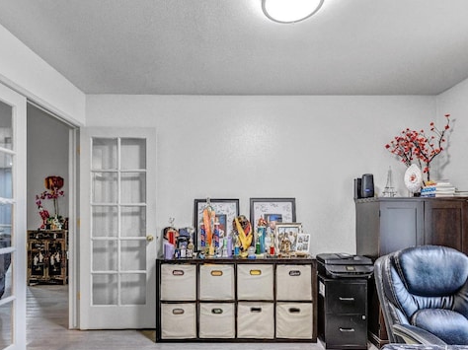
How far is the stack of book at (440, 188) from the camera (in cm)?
336.1
